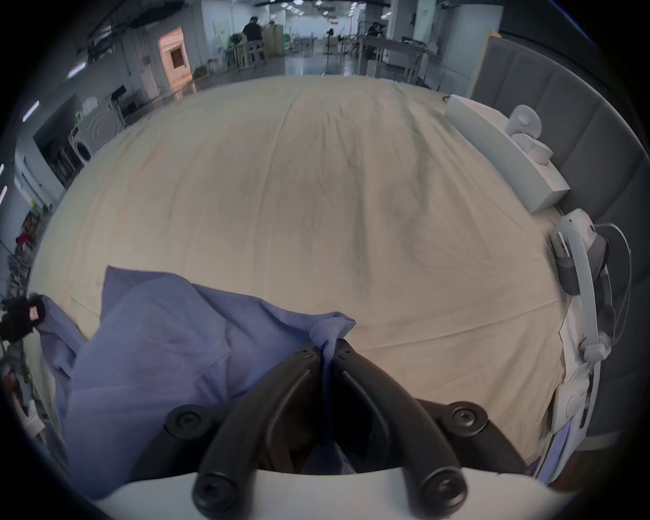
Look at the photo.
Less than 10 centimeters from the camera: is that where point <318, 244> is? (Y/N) N.
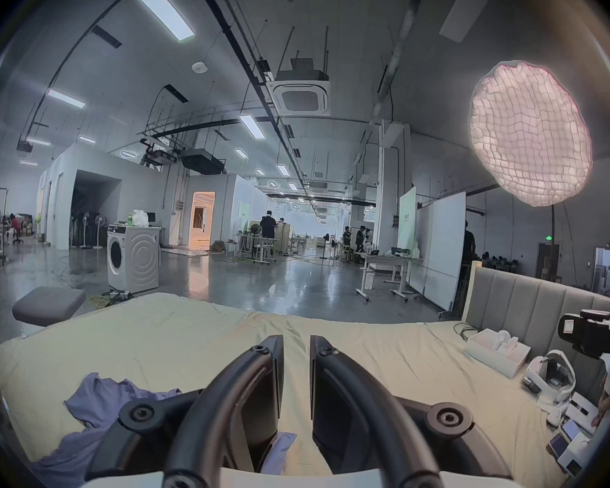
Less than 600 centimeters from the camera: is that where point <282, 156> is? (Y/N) N.
